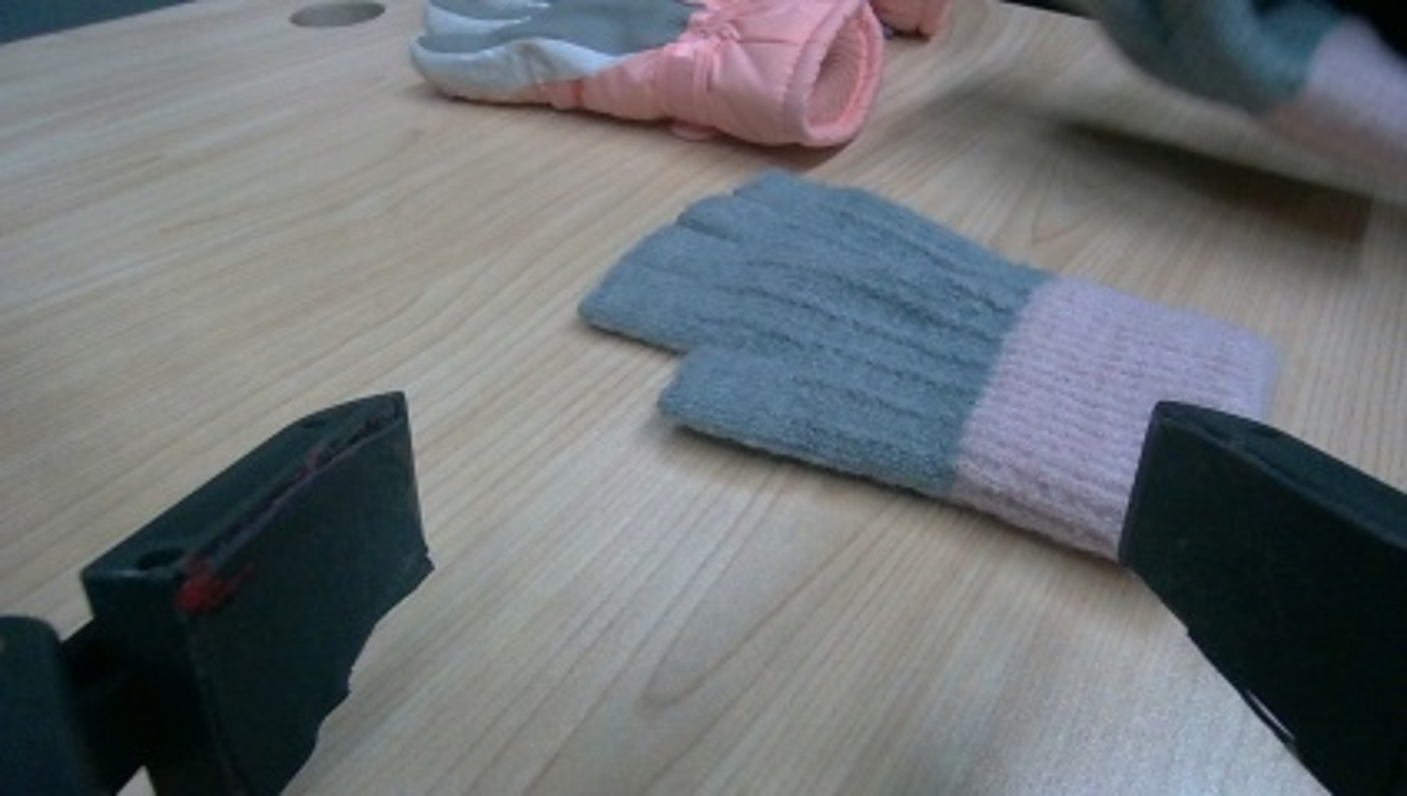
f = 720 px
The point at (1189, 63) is 4.5 cm above the table.
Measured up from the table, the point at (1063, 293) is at 1.7 cm.
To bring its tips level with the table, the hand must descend 4.0 cm.
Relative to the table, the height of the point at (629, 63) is 2.8 cm.
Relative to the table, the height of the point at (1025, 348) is 1.6 cm.
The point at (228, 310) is 0.0 cm above the table.
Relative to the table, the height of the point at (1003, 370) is 1.5 cm.
